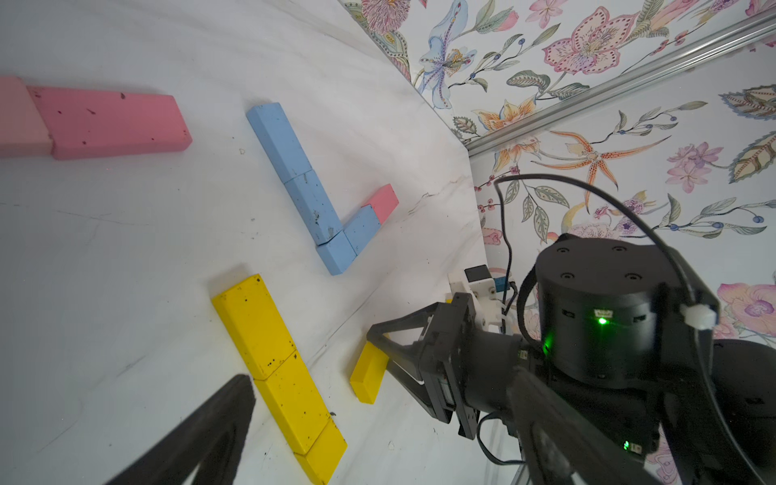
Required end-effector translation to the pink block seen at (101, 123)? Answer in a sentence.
Relative to the jaws and in their own frame, the pink block seen at (101, 123) is 14.7 centimeters to the left, 7.3 centimeters up and 8.8 centimeters forward.

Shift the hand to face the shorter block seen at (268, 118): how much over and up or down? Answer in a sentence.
To face the shorter block seen at (268, 118) head-on, the hand should translate 9.7 centimeters to the left and 6.8 centimeters up.

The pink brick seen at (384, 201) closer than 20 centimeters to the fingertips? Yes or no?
No

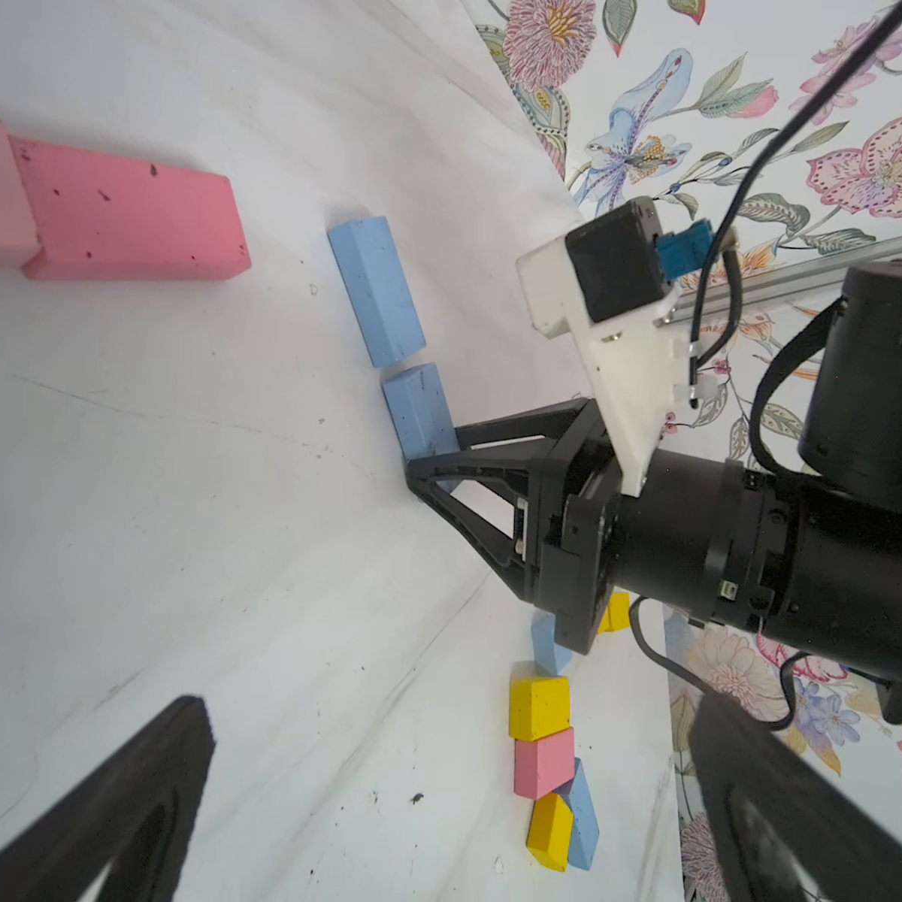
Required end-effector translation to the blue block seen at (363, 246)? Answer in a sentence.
Relative to the jaws and in their own frame, the blue block seen at (363, 246) is 4.0 centimeters to the left, 5.9 centimeters up and 17.2 centimeters forward.

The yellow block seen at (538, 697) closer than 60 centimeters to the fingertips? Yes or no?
Yes

